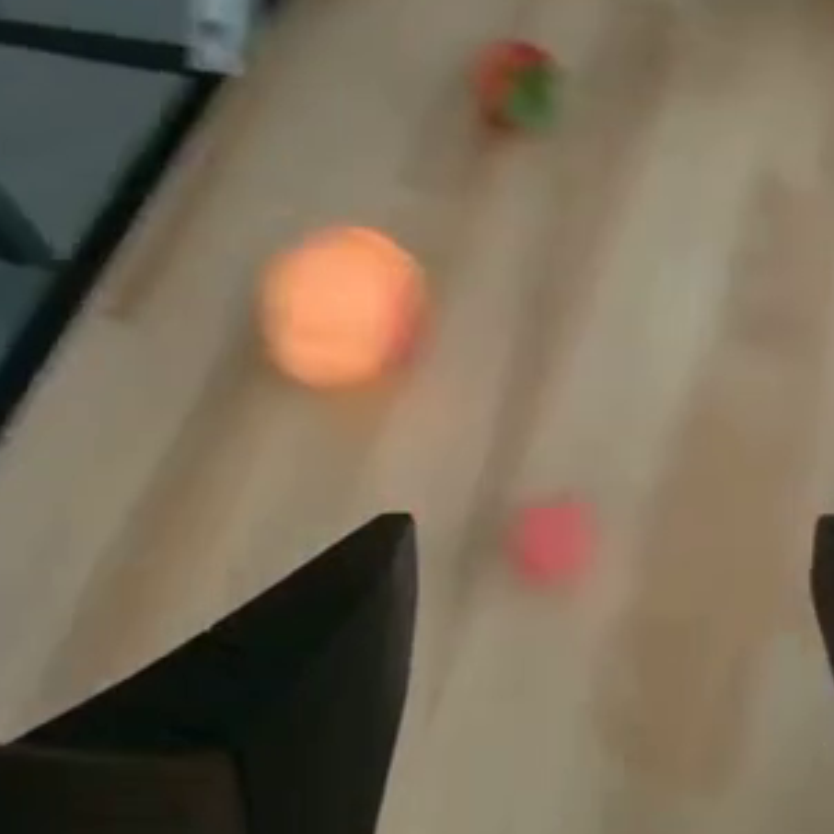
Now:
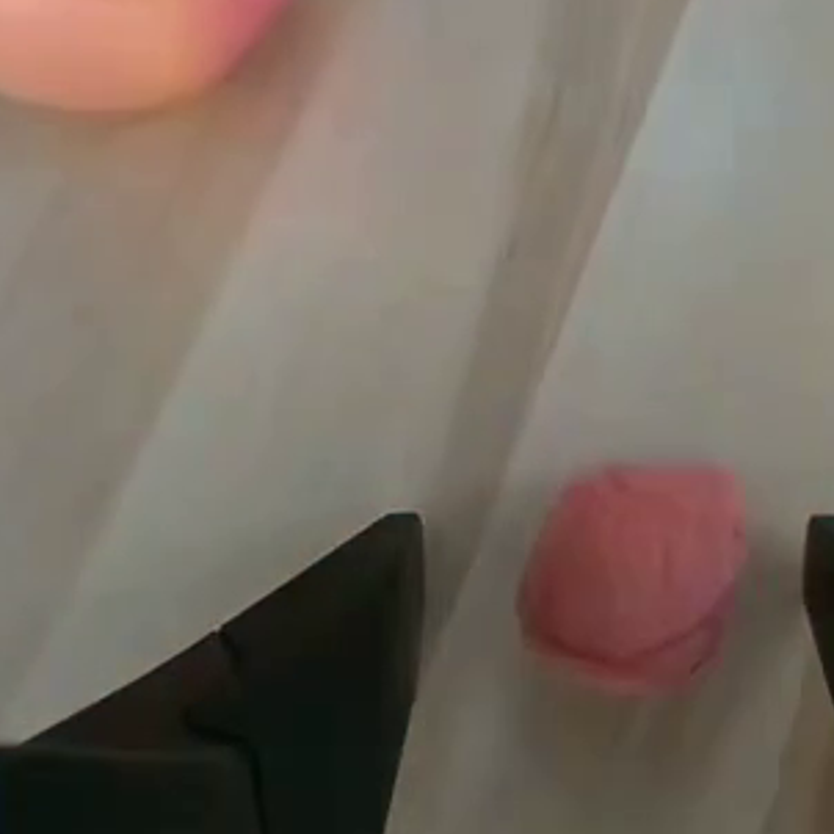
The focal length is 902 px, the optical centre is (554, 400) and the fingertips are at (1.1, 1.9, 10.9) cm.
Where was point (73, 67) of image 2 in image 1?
[330, 373]
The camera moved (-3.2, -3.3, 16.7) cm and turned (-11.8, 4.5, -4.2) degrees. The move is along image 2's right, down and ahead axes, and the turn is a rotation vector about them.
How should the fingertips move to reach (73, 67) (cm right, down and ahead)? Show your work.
In image 1: (330, 373)
Lens distortion: small
Without the rotation = (330, 373) rotated by (11.8, -4.5, 4.2) degrees = (255, 160)
Shift in x = 255 - 73 = 182 px
Pixels from centre = 255 - 554 = -299 px
Depth = (focal length · move right - pixels from centre · move ahead) / shift = (902 · (-3.2) - (-299) · 16.7) / 182 = (-2886.4 - (-4993.3)) / 182 = 2106.9 / 182 = 11.6 cm
Right of the camera = (x - centre x) · depth / focal length = (73 - 554) · 11.6 / 902 = -6.2 cm
Down from the camera = (y - centre y) · depth / focal length = (67 - 400) · 11.6 / 902 = -4.3 cm
Offset = (right, down, depth) - fingertips = (-6.2, -4.3, 11.6) - (1.1, 1.9, 10.9) = (-7.3, -6.2, 0.7) cm
If I closed now, would that point be between the fingertips? no
